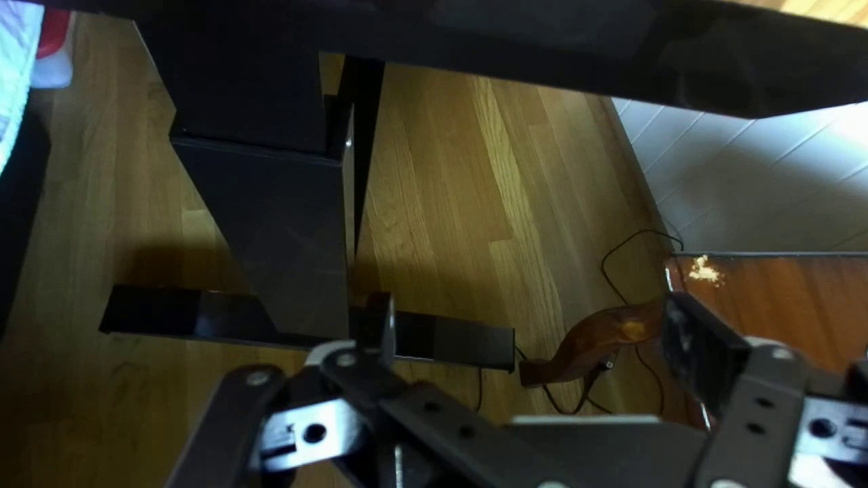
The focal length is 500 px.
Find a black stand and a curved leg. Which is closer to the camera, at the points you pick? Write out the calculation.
Black stand: at (285, 224), depth ≈ 38.8 cm
Curved leg: at (611, 331), depth ≈ 56.5 cm
Comparison: 38.8 < 56.5
Closer to the camera: black stand
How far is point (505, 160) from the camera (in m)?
1.102
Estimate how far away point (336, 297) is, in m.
0.548
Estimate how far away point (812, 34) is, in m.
0.174
